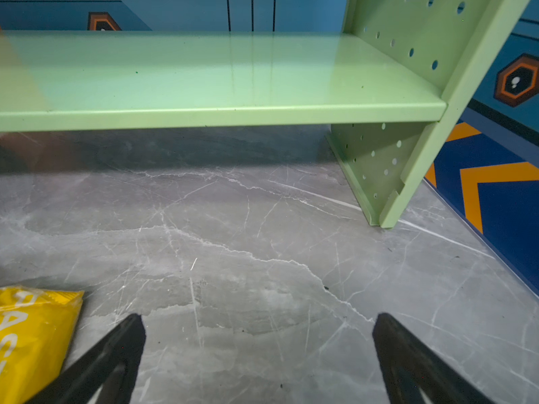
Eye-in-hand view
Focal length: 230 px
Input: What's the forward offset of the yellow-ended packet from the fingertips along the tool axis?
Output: roughly 3.2 centimetres
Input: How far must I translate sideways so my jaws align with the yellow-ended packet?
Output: left 15.6 centimetres
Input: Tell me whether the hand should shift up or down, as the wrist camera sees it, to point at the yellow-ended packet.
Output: down
